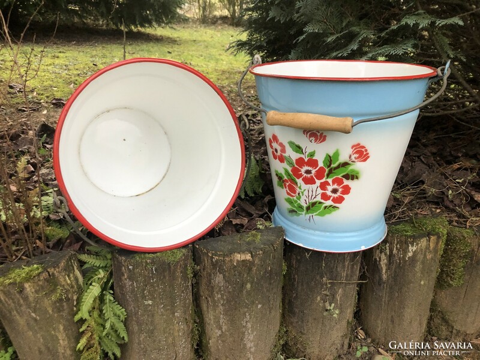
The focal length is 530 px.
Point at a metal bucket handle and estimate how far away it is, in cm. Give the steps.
Position in the image: (331, 120)
Endpoints: (248, 105), (443, 91)
Size in the image = √((443 - 248)² + (105 - 91)²) = 196 px
Actual size ≈ 26.2 cm
Depth = focal length × actual size / size in the image = 530 × 26.2 / 196 = 70.8 cm
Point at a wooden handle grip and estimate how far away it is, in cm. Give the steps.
Position in the image: (310, 122)
Endpoints: (266, 117), (352, 126)
Size in the image = √((352 - 266)² + (126 - 117)²) = 86 px
Actual size ≈ 11.6 cm
Depth = focal length × actual size / size in the image = 530 × 11.6 / 86 = 71.5 cm
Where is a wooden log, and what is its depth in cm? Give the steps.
Position in the image: (401, 281)
Endpoints: (381, 344), (420, 220)
Size in the image = √((420 - 381)² + (344 - 220)²) = 130 px
Actual size ≈ 22.5 cm
Depth = focal length × actual size / size in the image = 530 × 22.5 / 130 = 91.7 cm
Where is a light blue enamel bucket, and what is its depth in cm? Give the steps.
Position in the image: (338, 144)
Endpoints: (314, 248), (356, 61)
Size in the image = √((356 - 314)² + (248 - 61)²) = 192 px
Actual size ≈ 27.9 cm
Depth = focal length × actual size / size in the image = 530 × 27.9 / 192 = 77.0 cm
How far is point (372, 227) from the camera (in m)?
0.84
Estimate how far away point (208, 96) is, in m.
0.82
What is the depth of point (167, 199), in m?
0.89
